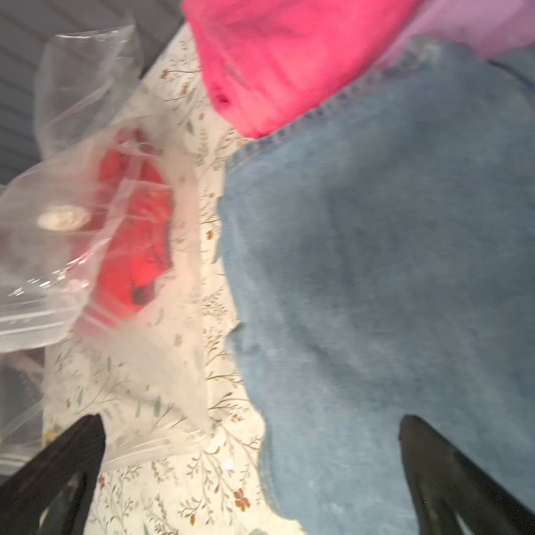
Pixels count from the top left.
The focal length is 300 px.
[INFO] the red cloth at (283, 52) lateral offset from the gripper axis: Right 1.7 cm.
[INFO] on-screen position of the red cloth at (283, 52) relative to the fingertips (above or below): Above.
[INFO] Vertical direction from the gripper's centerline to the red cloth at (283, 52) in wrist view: Up.
